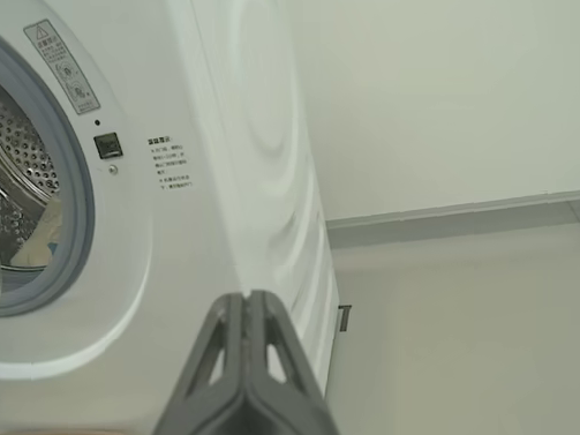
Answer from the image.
Operator: Is the spot at pixel column 151, row 192 at a shallower depth than the spot at pixel column 315, row 158?
Robot: yes
Operator: What is the distance between the camera and the spot at pixel column 361, row 100?
Robot: Roughly 105 cm from the viewpoint.
Operator: Need depth of the spot at pixel column 504, row 264 from the camera.
Robot: The depth is 103 cm.
Operator: I want to know how far the spot at pixel column 467, row 162 is from the camera.
Robot: Approximately 107 cm.
Operator: I need to know: is the spot at pixel column 371, row 434 over 100 cm from the camera?
Robot: no
